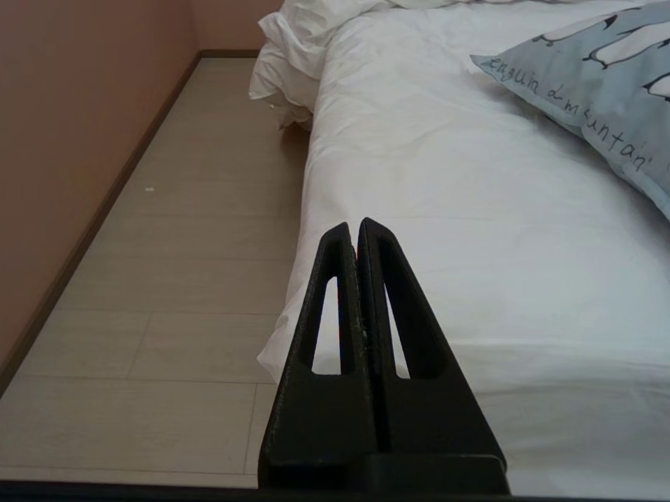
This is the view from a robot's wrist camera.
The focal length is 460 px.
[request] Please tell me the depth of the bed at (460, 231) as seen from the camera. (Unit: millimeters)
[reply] 514 millimeters
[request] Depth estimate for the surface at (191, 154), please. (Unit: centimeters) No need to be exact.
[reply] 172 centimeters
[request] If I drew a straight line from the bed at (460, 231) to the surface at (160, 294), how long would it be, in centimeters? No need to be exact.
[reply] 93 centimeters
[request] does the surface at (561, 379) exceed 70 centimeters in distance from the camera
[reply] No
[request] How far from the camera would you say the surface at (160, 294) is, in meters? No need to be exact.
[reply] 1.20 meters
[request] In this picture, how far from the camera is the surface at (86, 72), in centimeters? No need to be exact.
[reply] 133 centimeters
